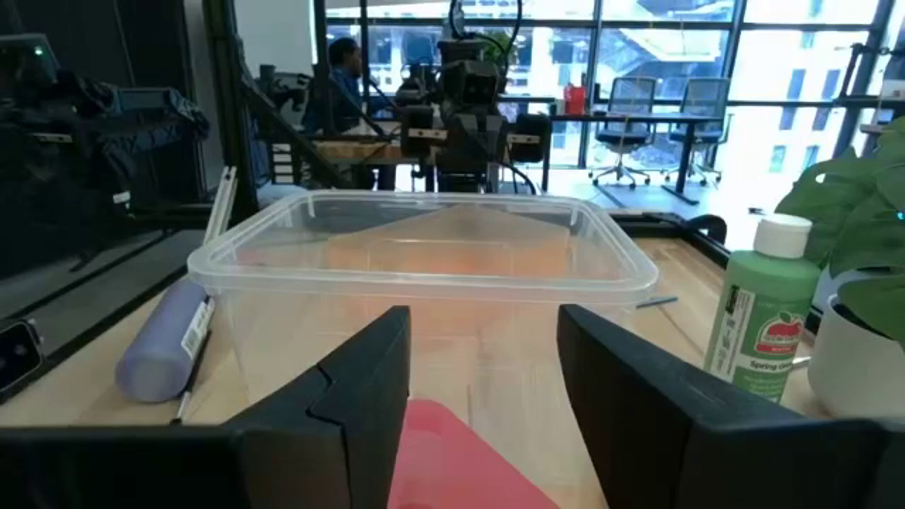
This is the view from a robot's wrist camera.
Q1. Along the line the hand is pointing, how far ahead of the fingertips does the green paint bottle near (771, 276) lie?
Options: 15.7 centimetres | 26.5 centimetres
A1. 15.7 centimetres

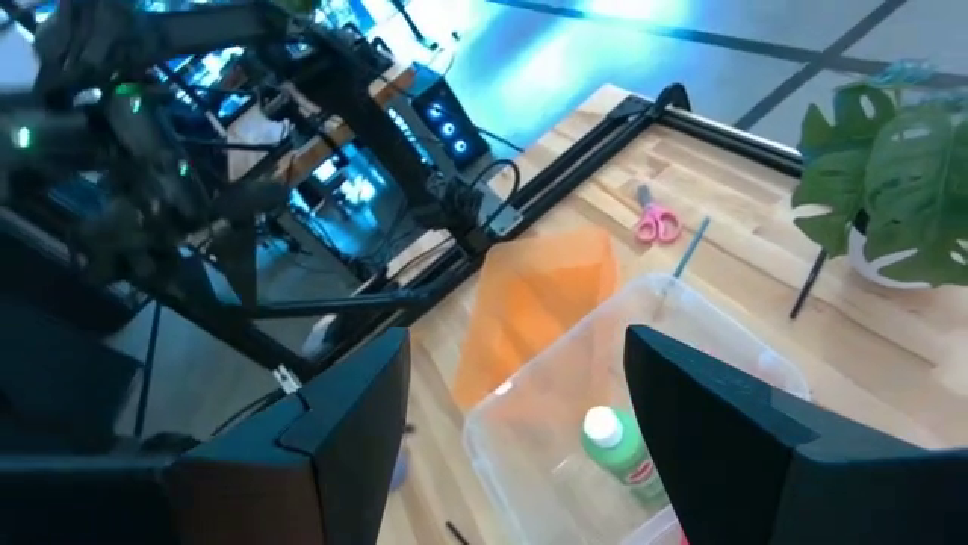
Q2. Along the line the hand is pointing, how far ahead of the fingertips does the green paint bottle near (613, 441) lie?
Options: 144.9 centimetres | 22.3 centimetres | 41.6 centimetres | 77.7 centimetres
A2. 22.3 centimetres

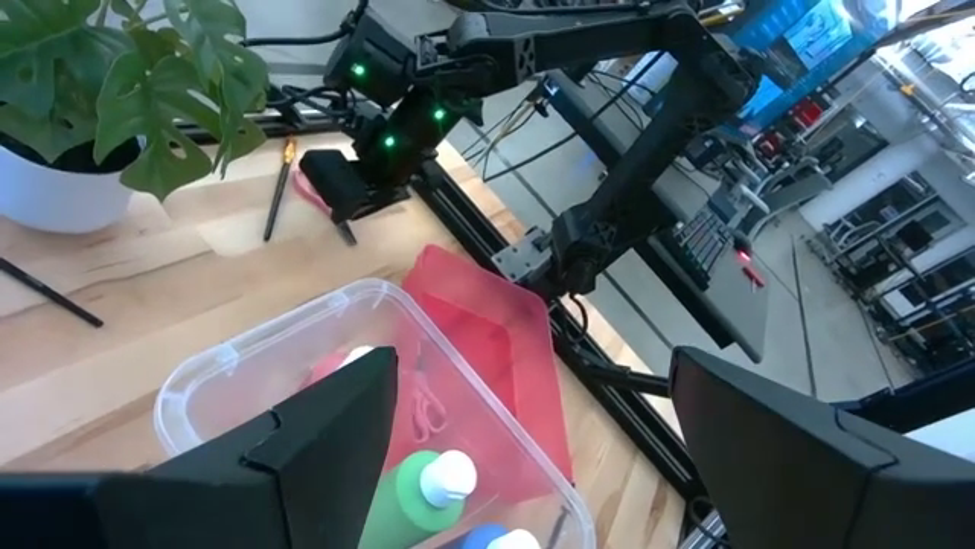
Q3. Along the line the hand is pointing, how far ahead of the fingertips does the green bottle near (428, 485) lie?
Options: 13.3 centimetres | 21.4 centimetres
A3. 13.3 centimetres

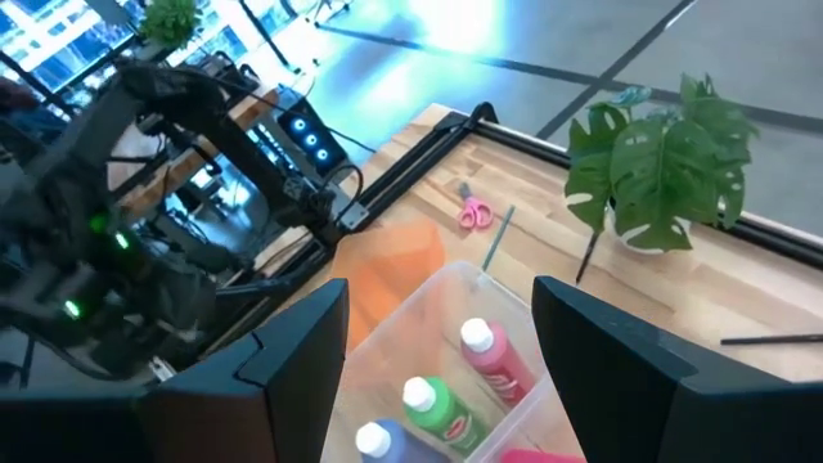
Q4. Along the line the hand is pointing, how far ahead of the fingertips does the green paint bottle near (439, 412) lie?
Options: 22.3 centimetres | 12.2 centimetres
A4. 22.3 centimetres

